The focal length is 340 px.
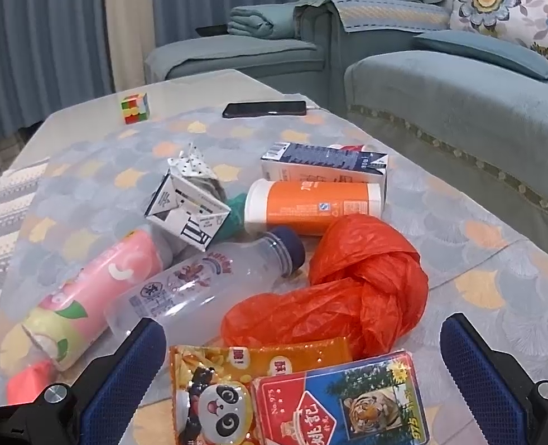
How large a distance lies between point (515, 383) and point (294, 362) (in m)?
0.142

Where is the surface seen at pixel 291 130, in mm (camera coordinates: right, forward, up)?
(28, 567, 155)

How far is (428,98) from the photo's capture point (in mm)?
968

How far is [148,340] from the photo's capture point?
98 millimetres

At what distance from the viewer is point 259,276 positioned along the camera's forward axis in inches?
9.69

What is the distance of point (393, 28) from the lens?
1.234 meters

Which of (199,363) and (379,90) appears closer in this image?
(199,363)

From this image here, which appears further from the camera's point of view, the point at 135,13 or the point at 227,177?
the point at 135,13

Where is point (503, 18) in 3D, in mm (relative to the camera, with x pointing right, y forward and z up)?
(955, 1029, 888)

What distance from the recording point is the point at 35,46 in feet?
5.133

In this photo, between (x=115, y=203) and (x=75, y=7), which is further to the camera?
(x=75, y=7)

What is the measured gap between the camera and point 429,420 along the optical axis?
17.2cm

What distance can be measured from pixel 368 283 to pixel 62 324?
21.2 cm

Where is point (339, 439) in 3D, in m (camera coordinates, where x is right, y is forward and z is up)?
(0.031, 0.147, -0.110)

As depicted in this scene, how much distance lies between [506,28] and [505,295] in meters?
1.416

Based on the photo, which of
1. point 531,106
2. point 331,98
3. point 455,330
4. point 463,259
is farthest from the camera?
point 331,98

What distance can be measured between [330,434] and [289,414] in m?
0.024

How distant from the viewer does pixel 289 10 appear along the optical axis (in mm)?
1493

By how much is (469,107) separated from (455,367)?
0.975 m

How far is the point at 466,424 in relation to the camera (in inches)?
6.43

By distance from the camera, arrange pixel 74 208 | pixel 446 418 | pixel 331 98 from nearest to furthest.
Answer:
pixel 446 418, pixel 74 208, pixel 331 98

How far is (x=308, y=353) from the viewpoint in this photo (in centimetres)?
19.1

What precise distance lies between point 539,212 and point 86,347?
988 mm
